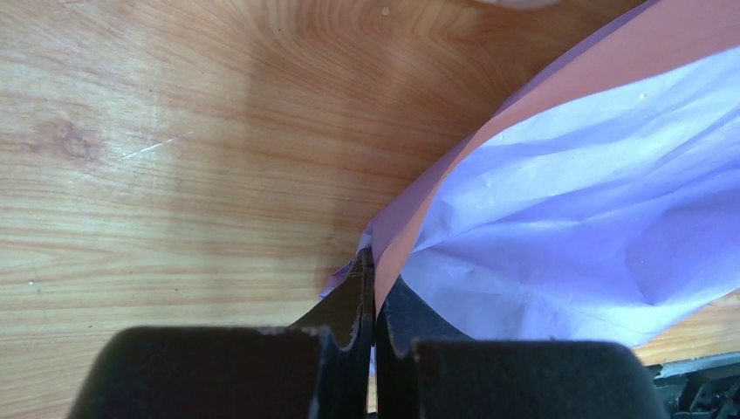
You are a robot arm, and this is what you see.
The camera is 0.128 meters above the work surface.
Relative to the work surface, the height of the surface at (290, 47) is 0.000 meters.
